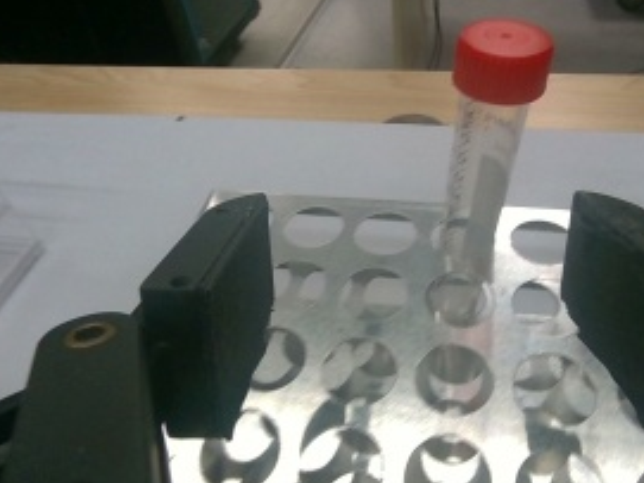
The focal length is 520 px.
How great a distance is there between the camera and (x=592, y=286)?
0.09 meters

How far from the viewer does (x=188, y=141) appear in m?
0.34

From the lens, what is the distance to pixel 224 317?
0.257 feet

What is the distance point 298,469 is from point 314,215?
8.3cm

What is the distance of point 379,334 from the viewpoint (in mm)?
134

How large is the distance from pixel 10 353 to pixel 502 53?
242 millimetres

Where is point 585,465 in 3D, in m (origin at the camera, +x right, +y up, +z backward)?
(0.056, -0.047, -0.103)

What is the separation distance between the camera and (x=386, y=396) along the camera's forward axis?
122 millimetres

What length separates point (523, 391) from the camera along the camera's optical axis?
0.382 ft

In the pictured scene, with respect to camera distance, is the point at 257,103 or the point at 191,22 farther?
the point at 191,22

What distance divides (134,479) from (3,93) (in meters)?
0.50

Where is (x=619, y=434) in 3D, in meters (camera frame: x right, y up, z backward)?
(0.065, -0.042, -0.106)

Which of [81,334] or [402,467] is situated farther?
[402,467]

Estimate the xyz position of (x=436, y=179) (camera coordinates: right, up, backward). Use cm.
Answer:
(6.4, 3.4, -28.1)

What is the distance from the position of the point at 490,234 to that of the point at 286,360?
0.07m

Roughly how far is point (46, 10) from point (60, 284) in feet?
4.11

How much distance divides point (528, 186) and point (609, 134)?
0.228 feet

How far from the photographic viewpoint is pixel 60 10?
1285mm

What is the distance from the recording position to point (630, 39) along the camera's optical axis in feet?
5.42

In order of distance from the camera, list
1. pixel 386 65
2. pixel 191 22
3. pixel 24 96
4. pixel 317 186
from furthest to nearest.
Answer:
pixel 386 65, pixel 191 22, pixel 24 96, pixel 317 186

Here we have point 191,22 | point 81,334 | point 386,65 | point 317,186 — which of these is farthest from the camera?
point 386,65

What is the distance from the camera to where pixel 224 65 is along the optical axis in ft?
5.95

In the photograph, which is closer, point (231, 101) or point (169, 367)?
point (169, 367)
